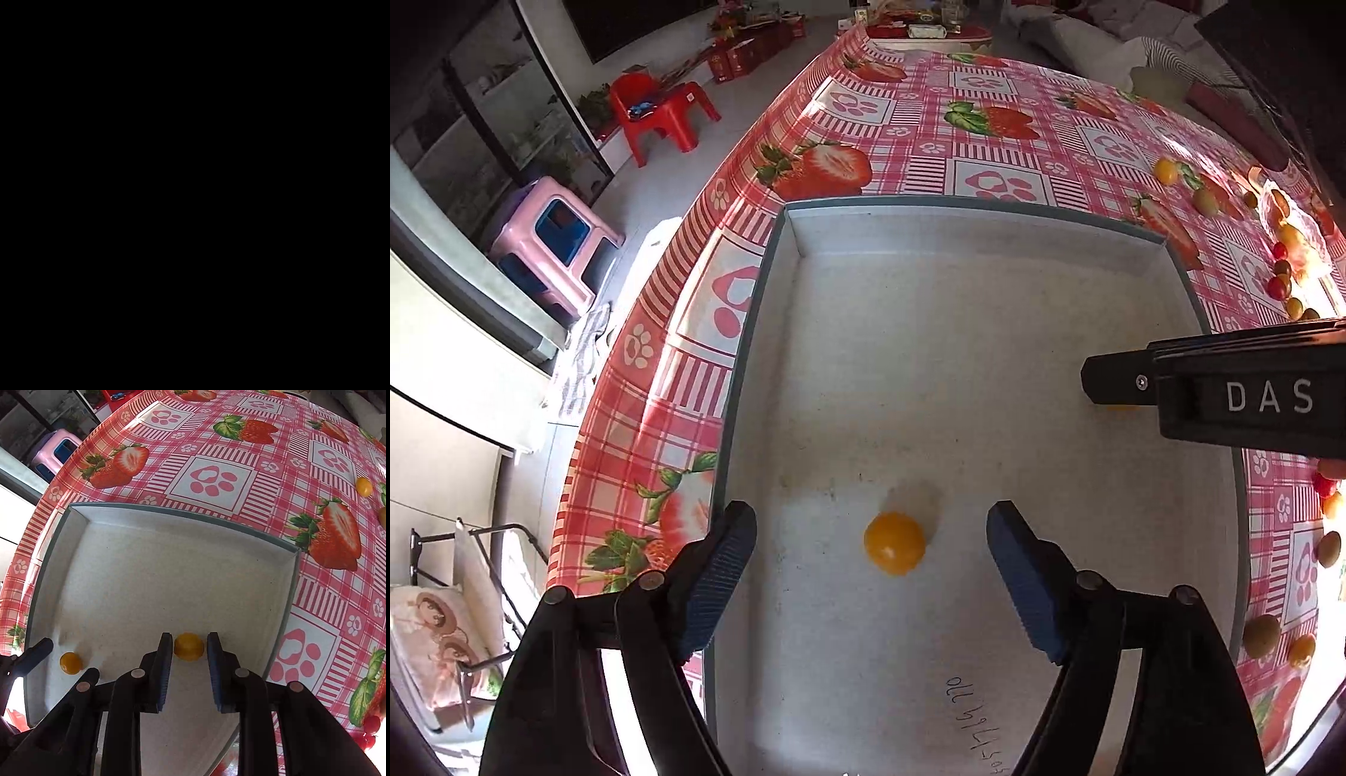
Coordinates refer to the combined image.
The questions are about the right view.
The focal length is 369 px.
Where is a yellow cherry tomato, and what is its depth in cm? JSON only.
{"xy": [894, 543], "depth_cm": 11.6}
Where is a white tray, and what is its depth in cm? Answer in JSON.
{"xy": [963, 206], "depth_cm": 15.4}
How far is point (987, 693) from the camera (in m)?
0.106
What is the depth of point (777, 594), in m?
0.128
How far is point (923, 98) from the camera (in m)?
0.267
